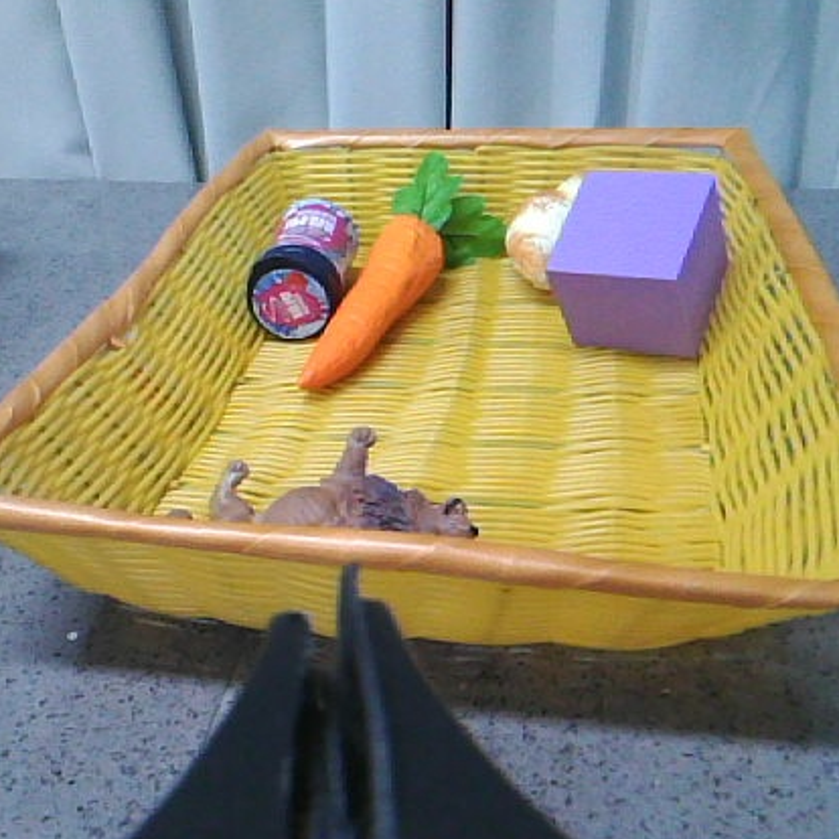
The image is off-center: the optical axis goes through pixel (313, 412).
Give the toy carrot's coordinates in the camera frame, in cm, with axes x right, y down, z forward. (7.1, -10.2, 56.4)
